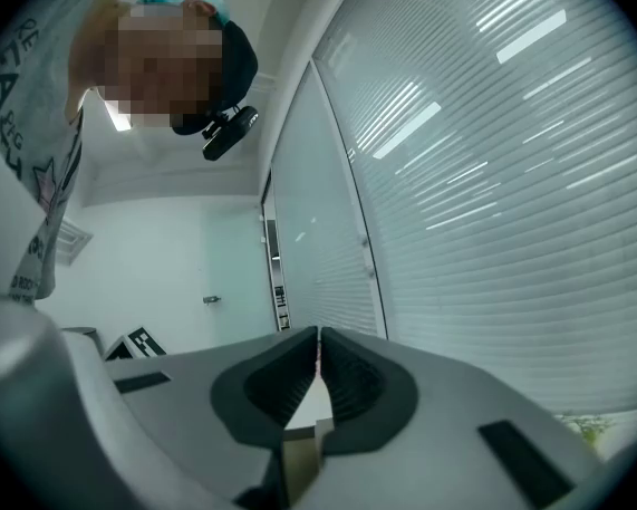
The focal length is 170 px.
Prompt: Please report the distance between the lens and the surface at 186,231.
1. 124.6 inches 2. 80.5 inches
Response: 2

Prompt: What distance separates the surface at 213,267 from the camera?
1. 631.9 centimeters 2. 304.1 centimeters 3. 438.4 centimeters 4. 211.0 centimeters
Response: 4

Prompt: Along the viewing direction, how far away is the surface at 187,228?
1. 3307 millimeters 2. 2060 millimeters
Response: 2

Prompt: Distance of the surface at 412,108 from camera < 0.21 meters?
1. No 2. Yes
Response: 1

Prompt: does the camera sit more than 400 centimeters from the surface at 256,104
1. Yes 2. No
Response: 2

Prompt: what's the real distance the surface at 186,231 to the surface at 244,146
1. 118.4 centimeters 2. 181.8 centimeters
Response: 2

